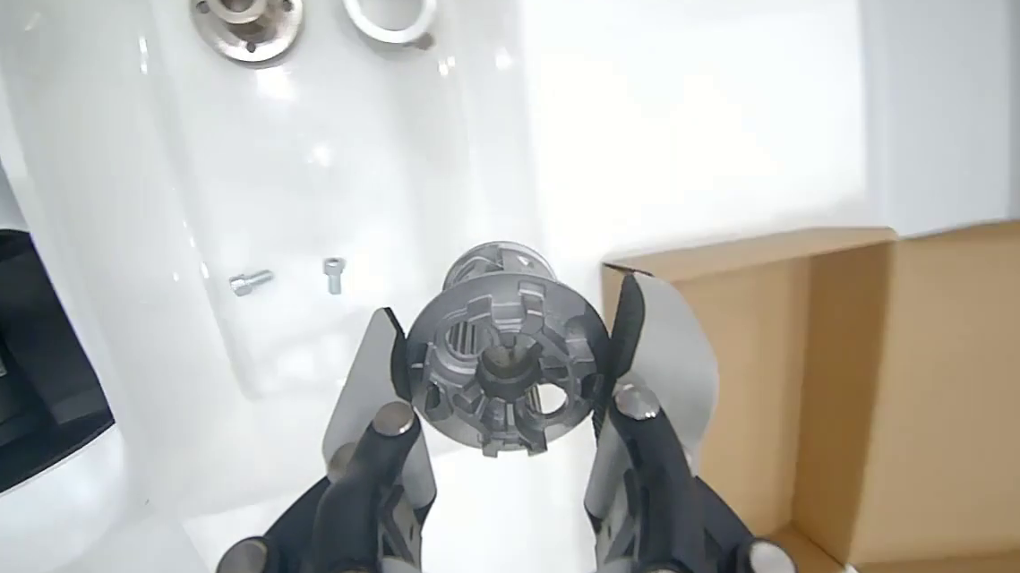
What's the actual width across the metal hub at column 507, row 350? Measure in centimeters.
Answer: 4.9 centimeters
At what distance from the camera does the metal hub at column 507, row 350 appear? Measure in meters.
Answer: 0.107 meters
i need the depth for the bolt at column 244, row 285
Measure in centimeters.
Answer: 25.6 centimeters
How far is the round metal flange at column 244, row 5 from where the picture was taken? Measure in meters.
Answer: 0.217 meters
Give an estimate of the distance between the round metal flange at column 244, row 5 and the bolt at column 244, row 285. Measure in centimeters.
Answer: 15.6 centimeters
